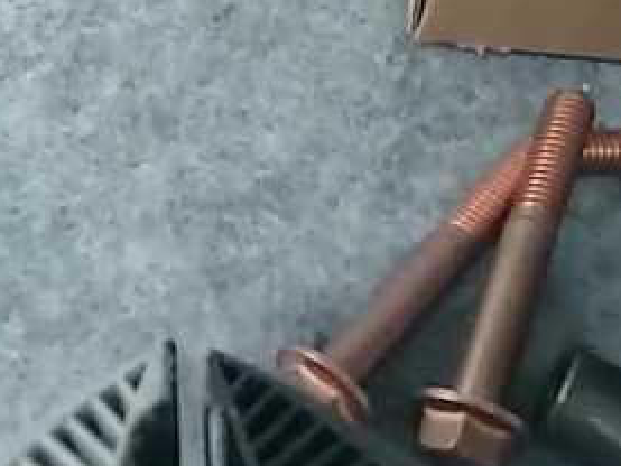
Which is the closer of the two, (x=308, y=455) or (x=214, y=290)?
(x=308, y=455)

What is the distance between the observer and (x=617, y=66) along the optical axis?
20.2cm

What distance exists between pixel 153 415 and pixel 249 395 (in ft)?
0.043

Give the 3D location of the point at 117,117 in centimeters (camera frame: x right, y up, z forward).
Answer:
(-3.8, 2.3, 19.6)

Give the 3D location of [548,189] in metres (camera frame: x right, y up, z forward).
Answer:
(0.041, 0.008, 0.176)

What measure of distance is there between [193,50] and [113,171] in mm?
32

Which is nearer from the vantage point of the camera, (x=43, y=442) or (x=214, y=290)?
(x=43, y=442)

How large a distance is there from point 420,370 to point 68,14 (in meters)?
0.103

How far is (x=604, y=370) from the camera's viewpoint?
0.160 meters

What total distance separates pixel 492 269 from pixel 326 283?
29 millimetres

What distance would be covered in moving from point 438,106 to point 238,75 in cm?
4.0

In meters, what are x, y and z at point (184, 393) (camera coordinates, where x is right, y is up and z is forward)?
(-0.021, -0.027, 0.170)

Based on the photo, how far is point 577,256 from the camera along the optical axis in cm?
18.2

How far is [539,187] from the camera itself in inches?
6.93

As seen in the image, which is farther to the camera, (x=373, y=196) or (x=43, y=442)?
(x=373, y=196)

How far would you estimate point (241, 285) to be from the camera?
180 millimetres

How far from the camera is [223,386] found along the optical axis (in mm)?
122

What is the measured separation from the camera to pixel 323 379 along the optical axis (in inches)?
6.30

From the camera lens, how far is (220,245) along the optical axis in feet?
0.601

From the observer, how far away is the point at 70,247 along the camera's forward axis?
0.183 metres

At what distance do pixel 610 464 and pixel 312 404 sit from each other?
0.067 meters
